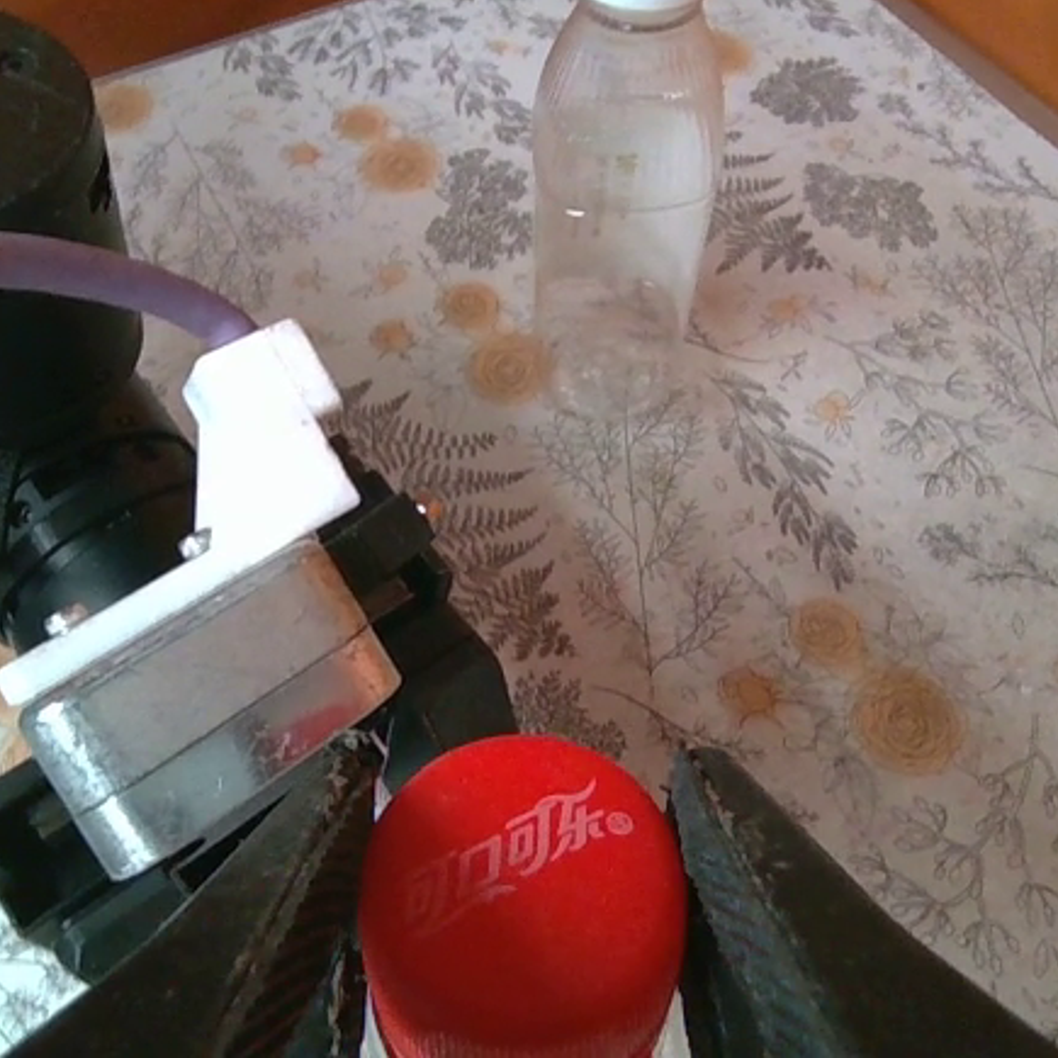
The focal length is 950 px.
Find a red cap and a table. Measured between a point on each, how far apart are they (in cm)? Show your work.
Red cap: at (524, 874), depth ≈ 8.2 cm
Table: at (983, 378), depth ≈ 41.4 cm
Offset in the image plane ≈ 22.4 cm
Depth offset = 41.4 - 8.2 = 33.2 cm
Total distance = sqrt(offset in the image plane^2 + depth offset^2) = sqrt(22.4^2 + 33.2^2) = 40.0 cm
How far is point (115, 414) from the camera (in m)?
0.193
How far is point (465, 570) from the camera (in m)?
0.373
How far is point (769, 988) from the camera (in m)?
0.062
